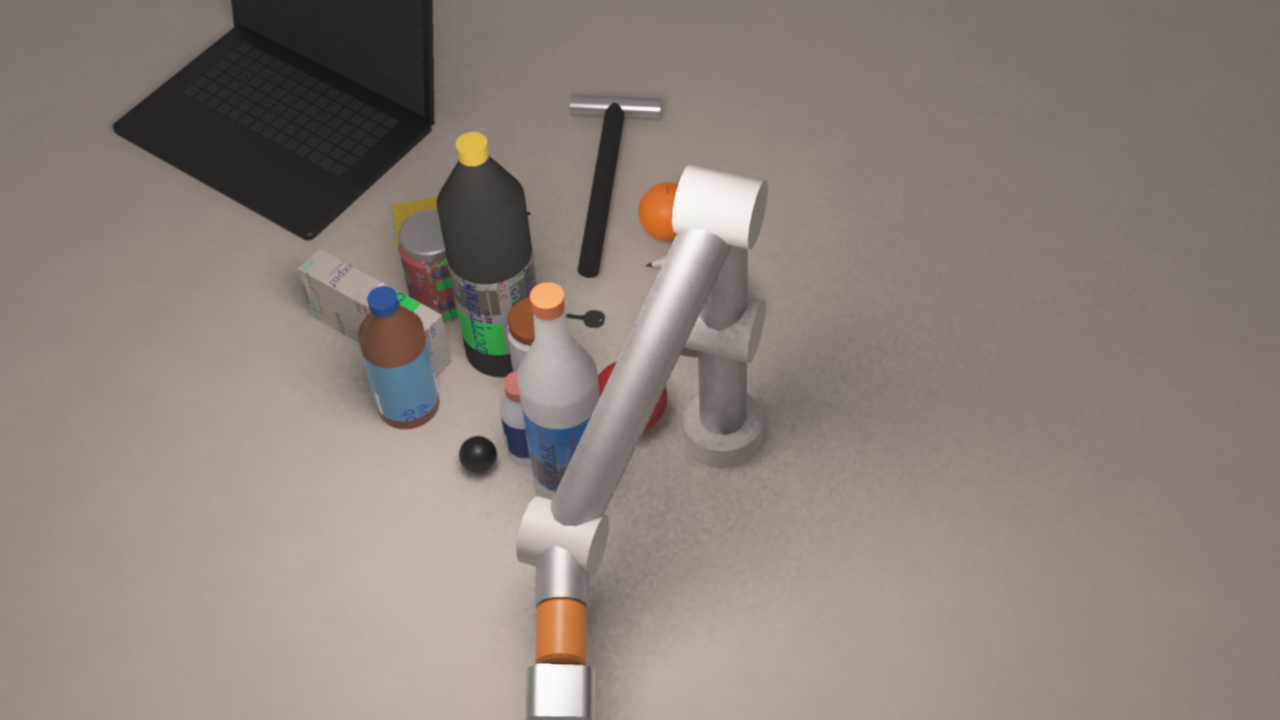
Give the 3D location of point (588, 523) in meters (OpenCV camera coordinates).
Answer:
(-0.047, 0.149, 1.545)

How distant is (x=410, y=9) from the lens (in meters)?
1.966

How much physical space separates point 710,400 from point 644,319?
0.694 ft

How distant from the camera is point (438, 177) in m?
2.021

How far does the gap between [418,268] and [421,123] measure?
320mm

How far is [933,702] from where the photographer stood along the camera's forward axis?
1.575 meters

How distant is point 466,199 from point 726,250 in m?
0.291

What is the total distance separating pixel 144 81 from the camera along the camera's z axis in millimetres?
2146

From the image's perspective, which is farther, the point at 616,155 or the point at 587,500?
the point at 616,155

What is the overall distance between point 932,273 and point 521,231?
0.497m

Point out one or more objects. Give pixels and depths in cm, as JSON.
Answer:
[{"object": "bottle", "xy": [485, 251], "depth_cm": 166.9}, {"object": "hammer", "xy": [606, 164], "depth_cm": 198.7}]

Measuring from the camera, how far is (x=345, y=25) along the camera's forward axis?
205.2 centimetres

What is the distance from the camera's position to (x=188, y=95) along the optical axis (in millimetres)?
2108

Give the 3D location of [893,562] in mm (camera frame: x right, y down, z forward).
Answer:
(250, 200, 1669)

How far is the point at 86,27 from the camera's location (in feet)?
7.268

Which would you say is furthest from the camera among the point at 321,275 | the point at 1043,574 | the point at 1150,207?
the point at 1150,207

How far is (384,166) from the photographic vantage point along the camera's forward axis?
202.0cm

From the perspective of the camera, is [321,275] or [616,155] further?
[616,155]
